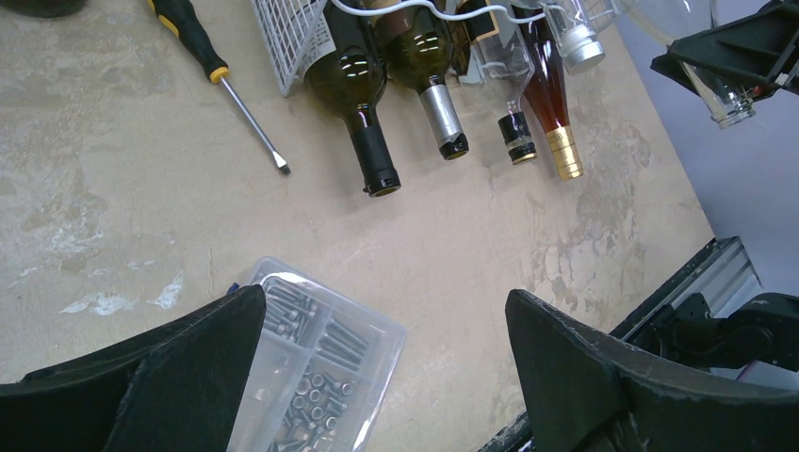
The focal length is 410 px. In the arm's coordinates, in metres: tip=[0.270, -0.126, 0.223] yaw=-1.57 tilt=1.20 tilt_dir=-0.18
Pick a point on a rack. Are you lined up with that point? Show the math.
Rack: pixel (284, 32)
Where the gripper would land if lowered straight down: (279, 331)
Error right in the image: about -0.032 m
Error up in the image: about 0.242 m
Image right, in the arm's axes = (cos(yaw), sin(yaw)) = (cos(-1.57), sin(-1.57)) = (0.001, -1.000)
Image up, in the arm's axes = (-sin(yaw), cos(yaw)) = (1.000, 0.001)
Move = error right * image right + error up * image up = -0.032 * (0.001, -1.000) + 0.242 * (1.000, 0.001) = (0.242, 0.032) m
Goal = tip + move = (0.270, -0.126) + (0.242, 0.032) = (0.512, -0.094) m
Length of the move = sqrt(0.242^2 + 0.032^2) = 0.244 m
Lined up (within 0.02 m)? 0.244 >= 0.02, so no
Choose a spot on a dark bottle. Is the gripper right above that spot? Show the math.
Dark bottle: pixel (415, 37)
Where the gripper would land if lowered straight down: (279, 331)
Error right in the image: about 0.085 m
Error up in the image: about 0.272 m
Image right, in the arm's axes = (cos(yaw), sin(yaw)) = (cos(-1.57), sin(-1.57)) = (0.001, -1.000)
Image up, in the arm's axes = (-sin(yaw), cos(yaw)) = (1.000, 0.001)
Move = error right * image right + error up * image up = 0.085 * (0.001, -1.000) + 0.272 * (1.000, 0.001) = (0.272, -0.085) m
Goal = tip + move = (0.270, -0.126) + (0.272, -0.085) = (0.542, -0.211) m
Length of the move = sqrt(0.272^2 + (-0.085)^2) = 0.285 m
Lined up (within 0.02 m)? 0.285 >= 0.02, so no
